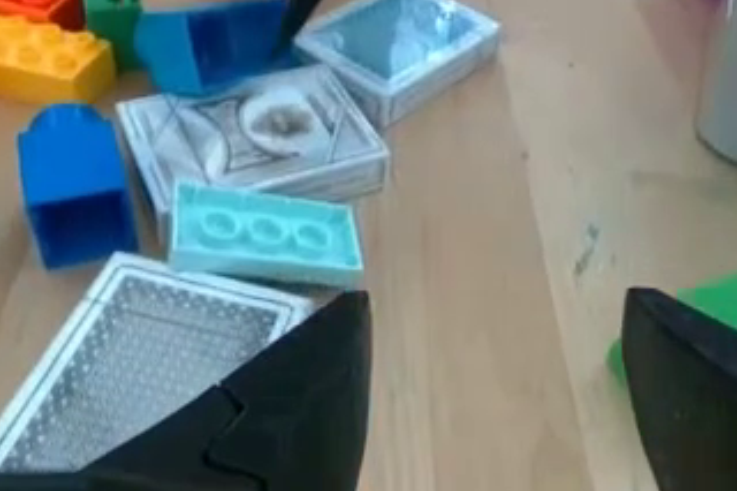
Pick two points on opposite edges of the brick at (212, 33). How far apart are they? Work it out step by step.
True size ≈ 3.4 cm
Endpoints: (208, 2), (220, 86)
Size in pixels = sqrt((220 - 208)^2 + (86 - 2)^2) = 85 px
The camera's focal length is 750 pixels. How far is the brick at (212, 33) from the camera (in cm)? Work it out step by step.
Distance = focal length * true size / size in pixels = 750 * 3.4 / 85 = 30.0 cm
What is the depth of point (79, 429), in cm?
19.7
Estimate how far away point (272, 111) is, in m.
0.302
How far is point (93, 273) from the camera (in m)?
0.256
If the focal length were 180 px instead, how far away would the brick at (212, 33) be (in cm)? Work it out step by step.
Distance = focal length * true size / size in pixels = 180 * 3.4 / 85 = 7.2 cm
